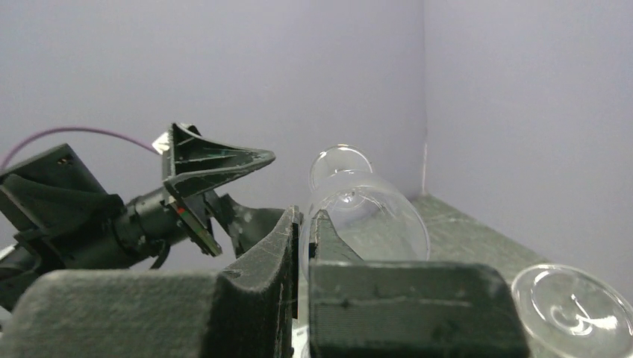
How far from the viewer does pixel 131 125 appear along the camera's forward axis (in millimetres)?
570

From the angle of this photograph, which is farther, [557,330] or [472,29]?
[472,29]

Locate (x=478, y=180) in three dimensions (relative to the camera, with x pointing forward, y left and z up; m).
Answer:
(0.794, -0.383, -0.008)

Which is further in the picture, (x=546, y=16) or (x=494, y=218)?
(x=494, y=218)

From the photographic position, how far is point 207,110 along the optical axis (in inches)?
24.41

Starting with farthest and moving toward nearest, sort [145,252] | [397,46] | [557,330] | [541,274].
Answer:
[397,46]
[145,252]
[541,274]
[557,330]

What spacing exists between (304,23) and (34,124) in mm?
498

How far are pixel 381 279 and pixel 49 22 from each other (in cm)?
65.0

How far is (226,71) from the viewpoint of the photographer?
61.2 centimetres

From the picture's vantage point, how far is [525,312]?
0.701 feet

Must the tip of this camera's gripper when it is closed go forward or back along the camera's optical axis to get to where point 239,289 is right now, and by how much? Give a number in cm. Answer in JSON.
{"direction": "back", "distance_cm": 10.8}

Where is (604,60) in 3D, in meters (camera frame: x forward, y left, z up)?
(0.496, -0.436, 0.181)

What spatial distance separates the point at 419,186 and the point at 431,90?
11.45 inches

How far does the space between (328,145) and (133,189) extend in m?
0.419

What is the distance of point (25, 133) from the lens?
1.665 feet

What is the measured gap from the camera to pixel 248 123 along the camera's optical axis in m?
0.666

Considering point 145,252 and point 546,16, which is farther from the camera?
point 546,16

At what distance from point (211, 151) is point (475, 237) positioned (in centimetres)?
69.1

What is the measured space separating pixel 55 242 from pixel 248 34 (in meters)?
0.474

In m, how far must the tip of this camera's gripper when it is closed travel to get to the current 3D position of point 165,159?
0.179

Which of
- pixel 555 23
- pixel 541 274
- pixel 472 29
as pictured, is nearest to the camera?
pixel 541 274

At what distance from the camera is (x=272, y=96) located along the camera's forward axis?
670 millimetres

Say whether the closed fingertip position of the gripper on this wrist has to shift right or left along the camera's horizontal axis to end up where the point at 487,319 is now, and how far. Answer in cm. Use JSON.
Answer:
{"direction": "right", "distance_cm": 2.1}

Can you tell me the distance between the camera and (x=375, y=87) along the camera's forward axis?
78.1cm

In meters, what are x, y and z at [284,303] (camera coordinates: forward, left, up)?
(0.061, 0.007, -0.024)

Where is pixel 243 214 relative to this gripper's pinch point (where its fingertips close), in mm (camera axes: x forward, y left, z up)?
(198, 79, -21)

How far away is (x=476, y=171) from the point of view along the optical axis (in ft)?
2.591
